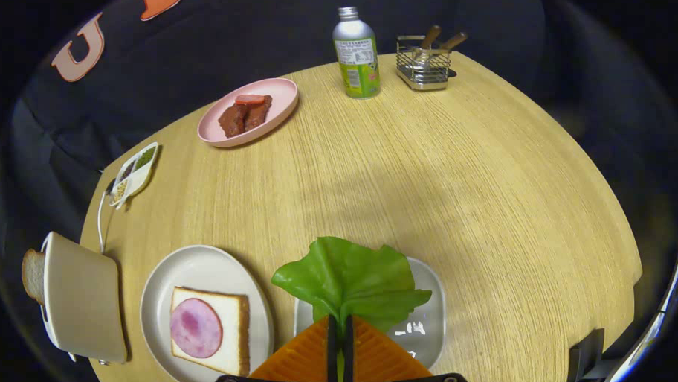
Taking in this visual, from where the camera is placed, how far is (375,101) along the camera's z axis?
385 millimetres

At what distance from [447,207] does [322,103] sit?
0.30 meters

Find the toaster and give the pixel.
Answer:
[82,296]

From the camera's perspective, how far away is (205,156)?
392 mm

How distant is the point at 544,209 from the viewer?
0.21 metres

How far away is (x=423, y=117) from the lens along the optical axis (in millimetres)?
339

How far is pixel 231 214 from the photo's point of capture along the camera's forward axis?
0.30 meters

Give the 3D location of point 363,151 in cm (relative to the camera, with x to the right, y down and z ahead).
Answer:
(3.1, -6.0, 31.6)

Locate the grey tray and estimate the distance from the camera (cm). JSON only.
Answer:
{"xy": [427, 316], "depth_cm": 17.8}

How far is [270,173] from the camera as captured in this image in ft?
1.07

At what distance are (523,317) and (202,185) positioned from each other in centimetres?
46.4

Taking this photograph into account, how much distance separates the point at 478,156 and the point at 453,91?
18.8cm

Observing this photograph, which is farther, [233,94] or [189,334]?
[233,94]

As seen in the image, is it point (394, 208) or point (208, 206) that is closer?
point (394, 208)

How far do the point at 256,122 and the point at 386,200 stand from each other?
270mm

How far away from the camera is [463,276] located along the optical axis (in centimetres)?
19.5

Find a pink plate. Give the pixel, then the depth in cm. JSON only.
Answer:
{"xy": [276, 96], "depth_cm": 45.7}

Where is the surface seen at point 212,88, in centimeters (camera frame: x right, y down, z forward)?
(-33.2, -32.7, 53.8)

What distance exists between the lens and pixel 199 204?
1.061 feet
